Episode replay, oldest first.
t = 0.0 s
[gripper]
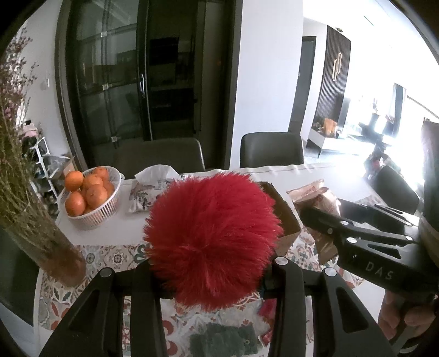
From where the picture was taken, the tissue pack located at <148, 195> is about 0.463 m away.
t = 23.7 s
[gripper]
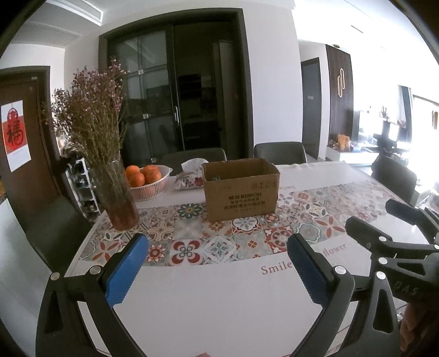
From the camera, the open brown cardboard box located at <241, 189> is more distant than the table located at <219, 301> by 0.192 m.
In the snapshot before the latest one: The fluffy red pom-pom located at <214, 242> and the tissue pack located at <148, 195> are 0.443 m apart.
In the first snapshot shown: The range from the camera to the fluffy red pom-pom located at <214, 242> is 0.068 m.
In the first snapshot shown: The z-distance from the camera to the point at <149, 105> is 1.247 m.
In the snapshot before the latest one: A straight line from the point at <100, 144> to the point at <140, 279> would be 1.725 m long.
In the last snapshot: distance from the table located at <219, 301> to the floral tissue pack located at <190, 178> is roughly 0.540 m
